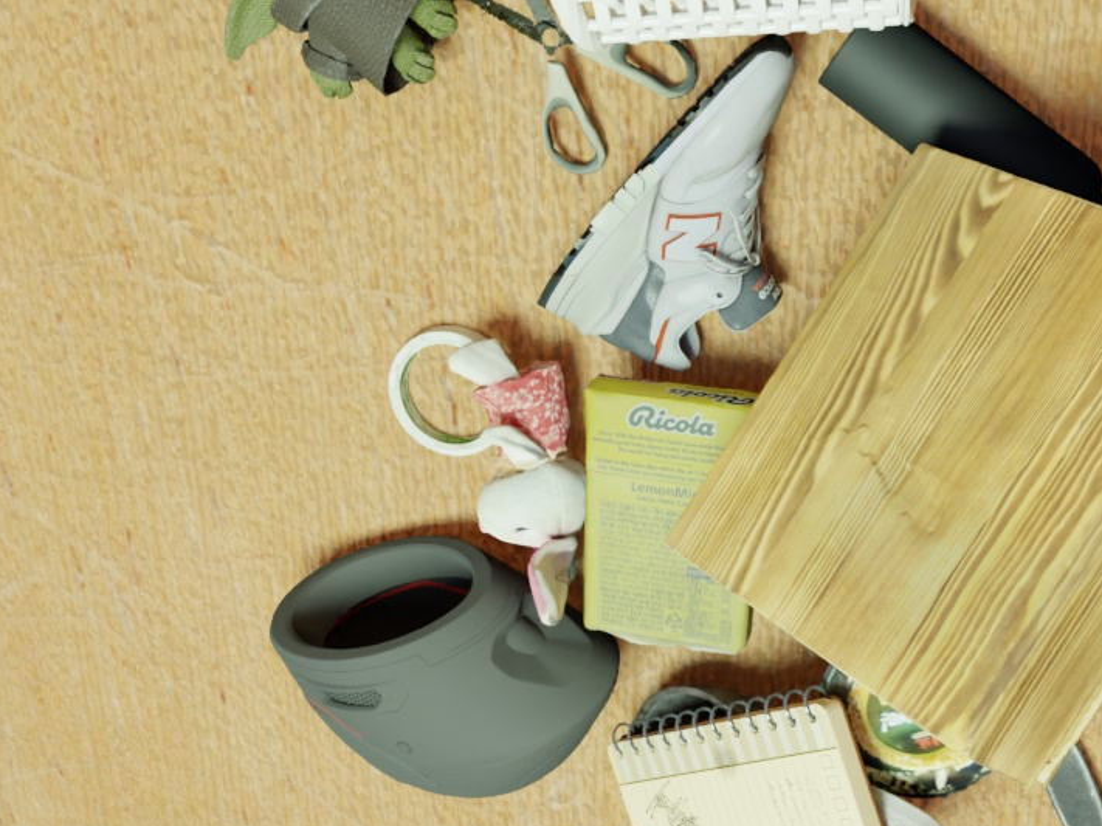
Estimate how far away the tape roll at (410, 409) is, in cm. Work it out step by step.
Opposite edges: (439, 325), (440, 454)
Real span ≈ 9.3 cm
Span in pixels = √((440 - 439)² + (454 - 325)²) = 129 px
Focal length ≈ 1420 px
Depth = focal length · real span / span in pixels = 1420 · 9.3 / 129 = 102.4 cm
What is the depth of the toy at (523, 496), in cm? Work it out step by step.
Opposite edges: (494, 339), (548, 625)
Real span ≈ 20.1 cm
Span in pixels = √((548 - 494)² + (625 - 339)²) = 291 px
Depth = focal length · real span / span in pixels = 1420 · 20.1 / 291 = 98.1 cm
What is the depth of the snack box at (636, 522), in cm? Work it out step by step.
Opposite edges: (669, 382), (664, 646)
Real span ≈ 17.7 cm
Span in pixels = √((669 - 664)² + (646 - 382)²) = 264 px
Depth = focal length · real span / span in pixels = 1420 · 17.7 / 264 = 95.2 cm
